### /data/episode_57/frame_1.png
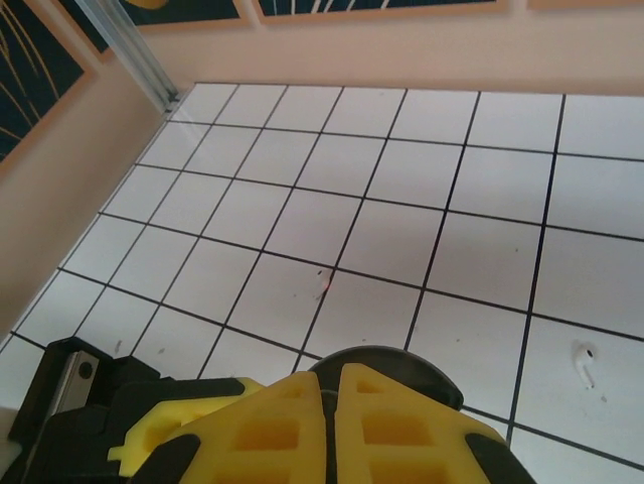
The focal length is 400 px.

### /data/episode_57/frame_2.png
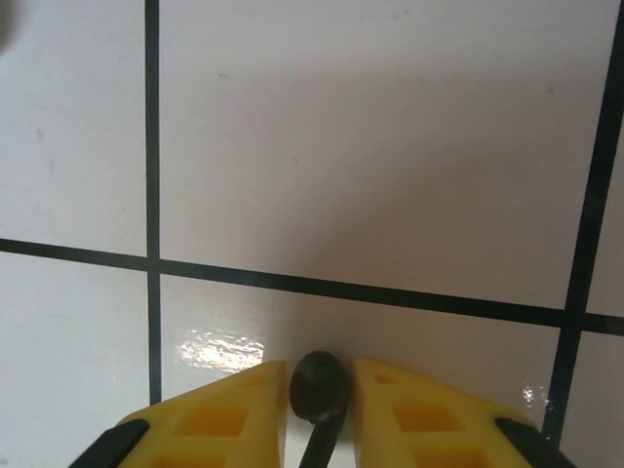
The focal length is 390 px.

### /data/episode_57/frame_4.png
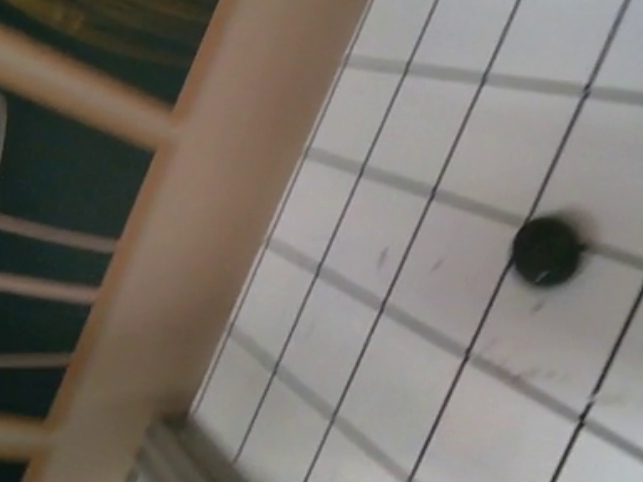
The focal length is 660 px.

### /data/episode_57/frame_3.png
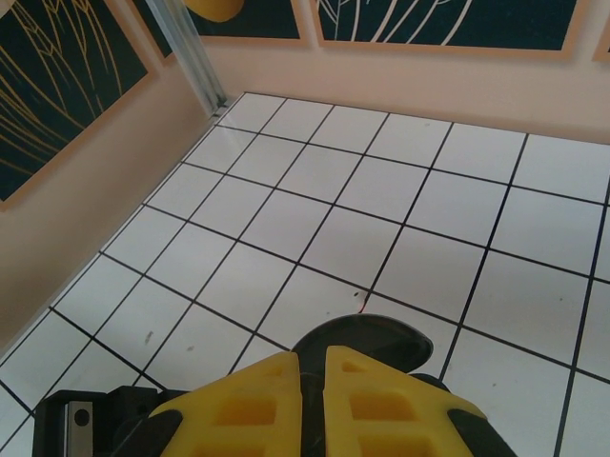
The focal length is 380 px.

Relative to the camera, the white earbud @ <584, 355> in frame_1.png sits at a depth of 33.5cm.
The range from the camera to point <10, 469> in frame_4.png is 69.8cm.
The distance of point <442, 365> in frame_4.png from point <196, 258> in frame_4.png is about 36.4cm.
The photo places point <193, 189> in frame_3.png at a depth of 60.6cm.
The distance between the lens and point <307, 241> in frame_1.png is 47.9cm.
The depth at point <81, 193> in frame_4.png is 67.3cm.
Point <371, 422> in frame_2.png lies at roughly 6.7cm from the camera.
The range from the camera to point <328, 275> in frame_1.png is 44.7cm.
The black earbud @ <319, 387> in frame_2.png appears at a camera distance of 9.0cm.
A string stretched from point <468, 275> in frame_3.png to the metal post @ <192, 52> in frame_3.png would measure 61.4cm.
